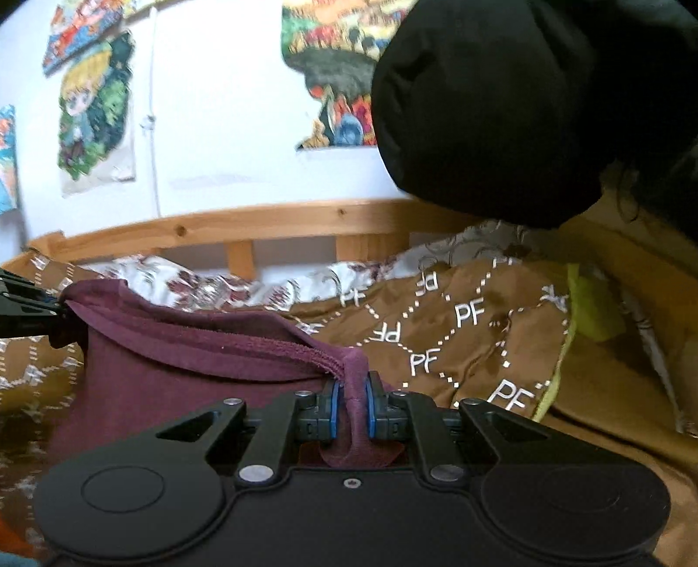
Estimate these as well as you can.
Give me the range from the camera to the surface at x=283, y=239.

Around 20.9 inches.

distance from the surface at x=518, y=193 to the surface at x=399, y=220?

My estimate is 10.6 inches.

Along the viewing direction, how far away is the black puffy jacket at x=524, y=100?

Approximately 7.1 inches.

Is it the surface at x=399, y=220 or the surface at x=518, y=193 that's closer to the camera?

The surface at x=518, y=193 sits closer.

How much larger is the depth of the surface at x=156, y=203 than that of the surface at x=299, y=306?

It's 5.1 inches deeper.

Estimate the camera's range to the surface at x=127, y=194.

Around 21.0 inches.

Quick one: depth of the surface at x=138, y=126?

About 18.7 inches from the camera.

